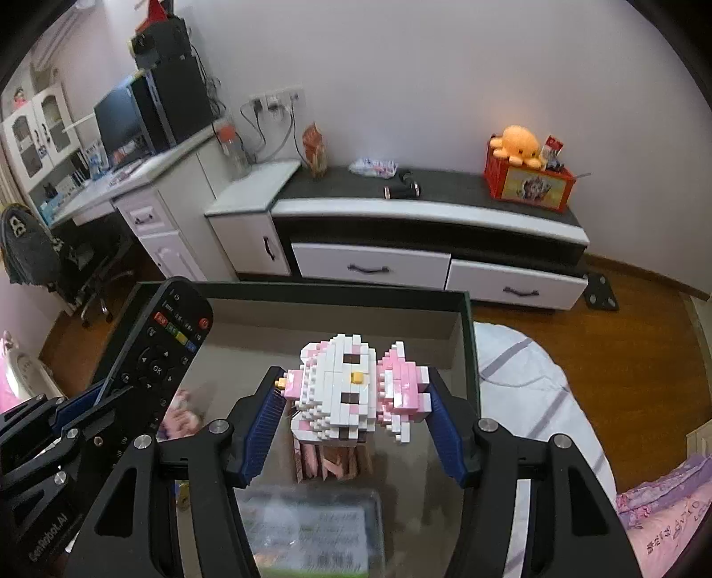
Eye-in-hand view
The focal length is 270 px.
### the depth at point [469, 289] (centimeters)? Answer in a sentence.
Point [469, 289] sits 97.6 cm from the camera.

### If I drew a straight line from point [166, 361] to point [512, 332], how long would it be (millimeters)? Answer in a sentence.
The straight-line distance between point [166, 361] and point [512, 332] is 263 mm.

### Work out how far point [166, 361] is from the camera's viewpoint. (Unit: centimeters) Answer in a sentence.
In camera coordinates, point [166, 361] has a depth of 12.2 cm.

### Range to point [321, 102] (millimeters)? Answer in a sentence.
Seen from the camera, point [321, 102] lies at a depth of 878 mm.

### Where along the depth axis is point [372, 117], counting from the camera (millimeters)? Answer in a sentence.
The z-distance from the camera to point [372, 117] is 905 mm.

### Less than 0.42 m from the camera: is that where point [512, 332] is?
yep

